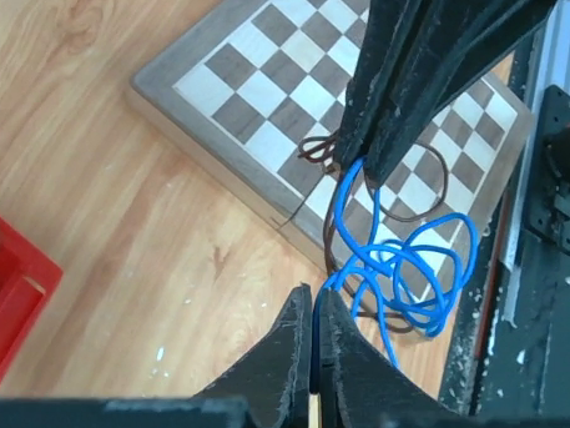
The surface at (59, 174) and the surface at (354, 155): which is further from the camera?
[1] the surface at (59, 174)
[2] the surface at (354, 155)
[1]
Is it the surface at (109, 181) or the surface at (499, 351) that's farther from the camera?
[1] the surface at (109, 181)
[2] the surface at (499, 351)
[2]
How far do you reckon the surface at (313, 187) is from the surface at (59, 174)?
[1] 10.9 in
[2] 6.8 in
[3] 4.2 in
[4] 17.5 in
[2]
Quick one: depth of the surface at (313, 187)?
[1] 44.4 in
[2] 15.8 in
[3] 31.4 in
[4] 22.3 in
[2]
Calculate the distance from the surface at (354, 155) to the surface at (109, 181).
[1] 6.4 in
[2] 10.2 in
[2]
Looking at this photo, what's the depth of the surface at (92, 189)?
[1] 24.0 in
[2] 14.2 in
[2]
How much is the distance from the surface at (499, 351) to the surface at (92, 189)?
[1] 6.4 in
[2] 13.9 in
[2]
